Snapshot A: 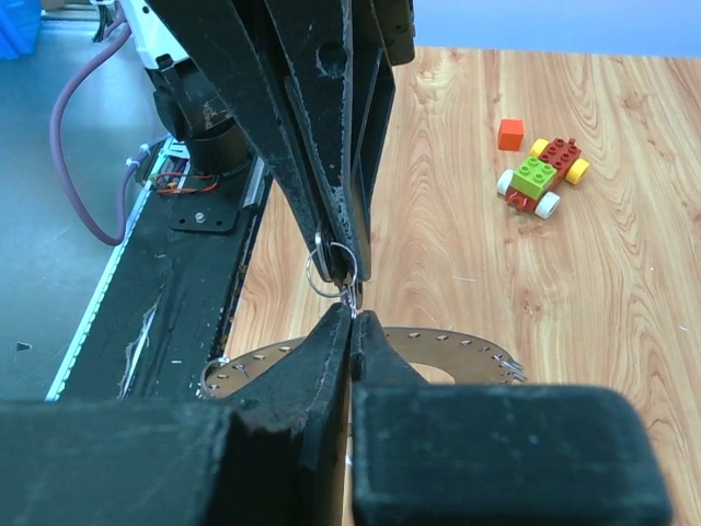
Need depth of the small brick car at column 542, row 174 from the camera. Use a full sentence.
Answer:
Measured from the camera, the small brick car at column 542, row 174 is 18.0 inches away.
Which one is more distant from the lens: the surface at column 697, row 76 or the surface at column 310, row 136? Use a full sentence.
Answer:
Of the surface at column 697, row 76 and the surface at column 310, row 136, the one farther from the camera is the surface at column 697, row 76.
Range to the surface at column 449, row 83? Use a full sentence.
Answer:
The range from the camera to the surface at column 449, row 83 is 24.2 inches.
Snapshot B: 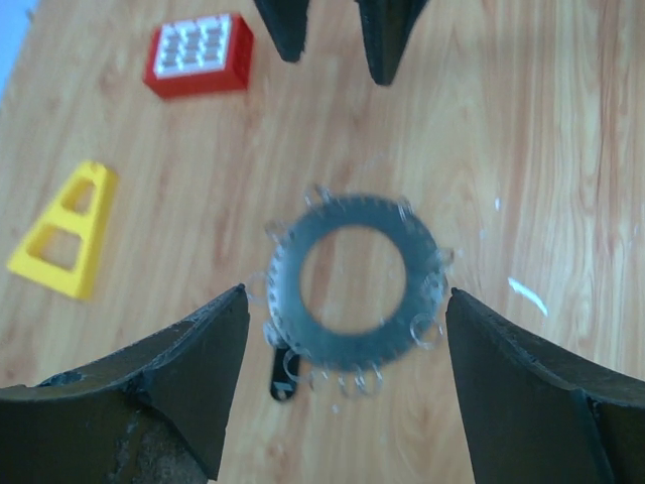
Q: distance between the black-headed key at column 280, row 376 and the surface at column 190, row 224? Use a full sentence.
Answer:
distance from the black-headed key at column 280, row 376 to the surface at column 190, row 224 is roughly 6.4 inches
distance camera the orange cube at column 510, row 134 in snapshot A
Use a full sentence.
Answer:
The z-distance from the camera to the orange cube at column 510, row 134 in snapshot A is 20.7 inches.
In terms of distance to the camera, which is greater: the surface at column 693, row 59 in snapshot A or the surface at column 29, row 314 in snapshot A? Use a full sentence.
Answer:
Comparing the surface at column 29, row 314 in snapshot A and the surface at column 693, row 59 in snapshot A, the more distant object is the surface at column 693, row 59 in snapshot A.
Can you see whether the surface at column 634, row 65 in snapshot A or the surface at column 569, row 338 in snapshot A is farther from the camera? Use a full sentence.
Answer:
Looking at the surface at column 634, row 65 in snapshot A and the surface at column 569, row 338 in snapshot A, the one further back is the surface at column 634, row 65 in snapshot A.
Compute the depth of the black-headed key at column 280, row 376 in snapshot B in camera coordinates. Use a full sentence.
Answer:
Along the camera's viewing axis, the black-headed key at column 280, row 376 in snapshot B is 13.3 inches out.
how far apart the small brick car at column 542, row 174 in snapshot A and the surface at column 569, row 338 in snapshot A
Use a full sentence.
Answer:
As the crow flies, the small brick car at column 542, row 174 in snapshot A to the surface at column 569, row 338 in snapshot A is 6.5 inches.
